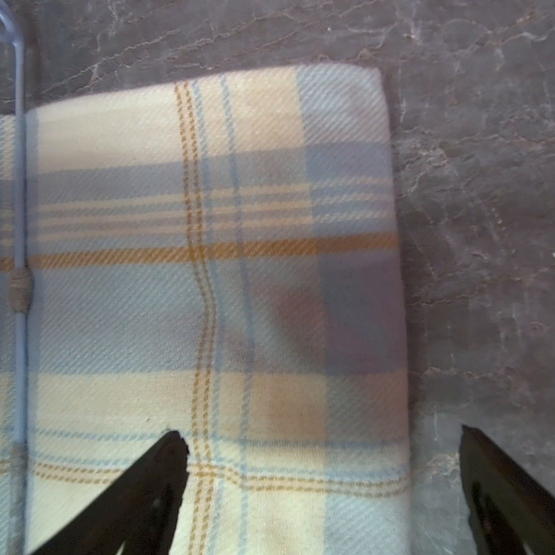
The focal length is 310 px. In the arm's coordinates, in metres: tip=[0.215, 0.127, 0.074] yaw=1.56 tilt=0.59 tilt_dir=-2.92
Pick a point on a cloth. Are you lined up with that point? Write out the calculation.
Cloth: at (217, 315)
Spot straight below the gripper: (336, 401)
Error right in the image ≈ -0.058 m
Error up in the image ≈ 0.036 m
Image right, in the arm's axes = (cos(yaw), sin(yaw)) = (cos(1.56), sin(1.56)) = (0.011, 1.000)
Image up, in the arm's axes = (-sin(yaw), cos(yaw)) = (-1.000, 0.011)
Move = error right × image right + error up × image up = -0.058 × (0.011, 1.000) + 0.036 × (-1.000, 0.011) = (-0.037, -0.058) m
Target = tip + move = (0.215, 0.127) + (-0.037, -0.058) = (0.178, 0.069) m
Length of the move = √((-0.037)² + (-0.058)²) = 0.069 m
Lined up (within 0.02 m)? 0.069 ≥ 0.02, so no
